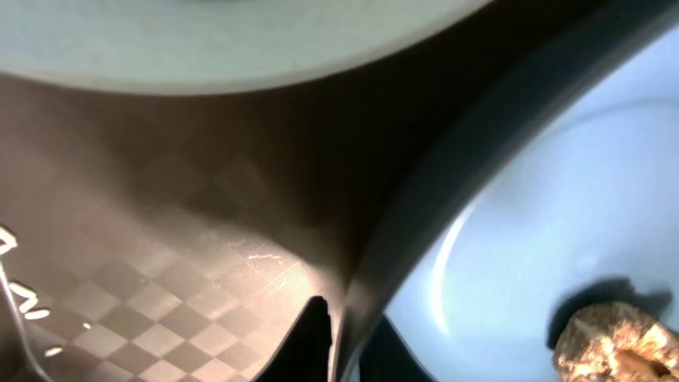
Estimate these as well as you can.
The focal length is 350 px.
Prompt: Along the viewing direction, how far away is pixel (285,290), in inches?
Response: 4.4 inches

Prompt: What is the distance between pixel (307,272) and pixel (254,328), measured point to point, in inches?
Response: 1.2 inches

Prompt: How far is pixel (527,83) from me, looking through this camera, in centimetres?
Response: 8.6 centimetres

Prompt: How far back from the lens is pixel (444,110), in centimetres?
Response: 9.1 centimetres

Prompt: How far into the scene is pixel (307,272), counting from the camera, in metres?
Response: 0.109 metres

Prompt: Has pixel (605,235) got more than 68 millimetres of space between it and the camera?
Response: Yep

